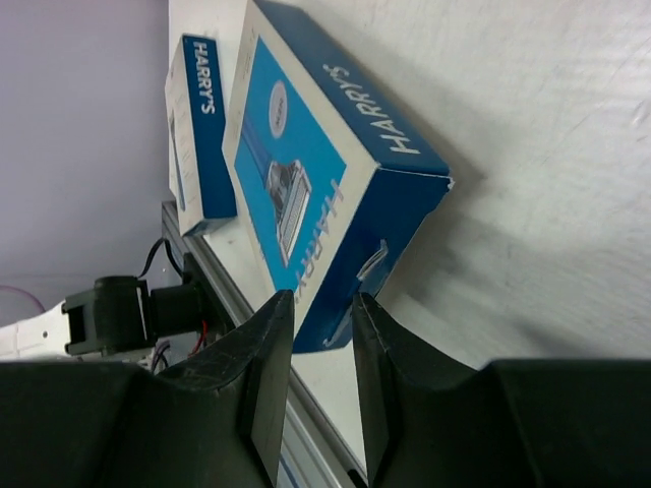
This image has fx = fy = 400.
Prompt: How far would the fingers have to move in a straight line to touch the box at pixel (338, 180)?
A: 2.1cm B: 8.8cm C: 4.3cm
Response: C: 4.3cm

